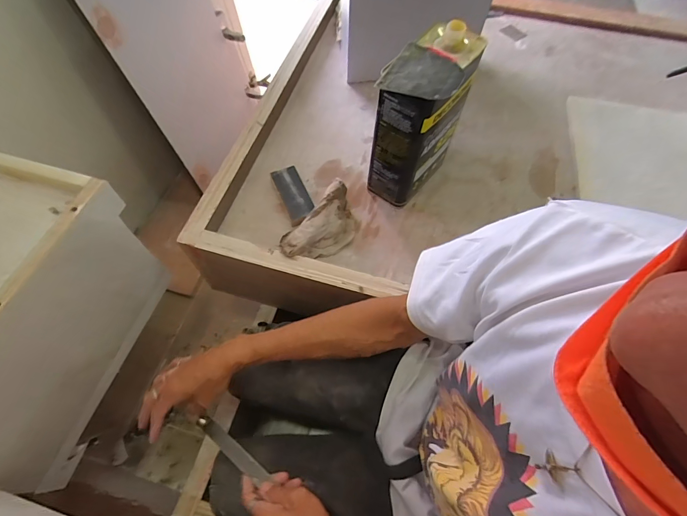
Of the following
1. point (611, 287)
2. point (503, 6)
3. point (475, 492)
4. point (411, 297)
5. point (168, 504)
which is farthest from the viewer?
point (503, 6)

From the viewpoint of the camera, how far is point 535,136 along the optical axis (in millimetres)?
792

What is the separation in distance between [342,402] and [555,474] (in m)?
0.35

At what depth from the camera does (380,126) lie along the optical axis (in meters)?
0.55

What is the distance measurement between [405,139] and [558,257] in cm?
34.0

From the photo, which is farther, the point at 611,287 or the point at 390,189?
the point at 390,189

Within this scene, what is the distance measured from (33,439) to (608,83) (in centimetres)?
138.6

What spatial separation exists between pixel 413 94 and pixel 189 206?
82.8 cm

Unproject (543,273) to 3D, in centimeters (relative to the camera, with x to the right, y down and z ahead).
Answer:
(14.5, 1.1, 25.9)

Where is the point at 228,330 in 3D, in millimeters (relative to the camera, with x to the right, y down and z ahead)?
(-299, 188, 916)

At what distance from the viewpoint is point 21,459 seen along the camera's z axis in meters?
0.44

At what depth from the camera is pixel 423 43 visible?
1.712 feet

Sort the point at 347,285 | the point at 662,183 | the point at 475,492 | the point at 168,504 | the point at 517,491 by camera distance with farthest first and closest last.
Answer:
the point at 662,183
the point at 168,504
the point at 347,285
the point at 475,492
the point at 517,491

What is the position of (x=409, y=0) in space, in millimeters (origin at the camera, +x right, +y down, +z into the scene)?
(156, -610, 842)

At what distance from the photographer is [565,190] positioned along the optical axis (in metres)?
0.72

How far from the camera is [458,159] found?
0.75 metres

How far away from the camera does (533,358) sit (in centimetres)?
24.7

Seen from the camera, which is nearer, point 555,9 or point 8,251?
point 8,251

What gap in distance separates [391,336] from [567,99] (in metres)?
0.78

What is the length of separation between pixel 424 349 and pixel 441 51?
1.489 feet

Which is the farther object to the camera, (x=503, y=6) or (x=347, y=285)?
(x=503, y=6)

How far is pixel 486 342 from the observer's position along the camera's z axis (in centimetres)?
30.3

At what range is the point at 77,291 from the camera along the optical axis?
0.50 metres
